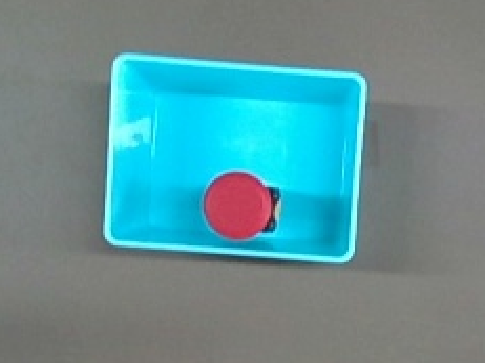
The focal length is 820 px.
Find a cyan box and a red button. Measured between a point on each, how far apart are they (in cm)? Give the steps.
Cyan box: at (234, 68), depth: about 46.3 cm
Red button: at (238, 204), depth: about 45.7 cm
Offset across the image: about 7.9 cm
Depth offset = 46.3 - 45.7 = 0.6 cm
Distance = sqrt(offset across the image^2 + depth offset^2) = sqrt(7.9^2 + 0.6^2) = 7.9 cm
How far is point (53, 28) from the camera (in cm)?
52.1
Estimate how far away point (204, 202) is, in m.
0.459
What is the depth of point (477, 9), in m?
0.530
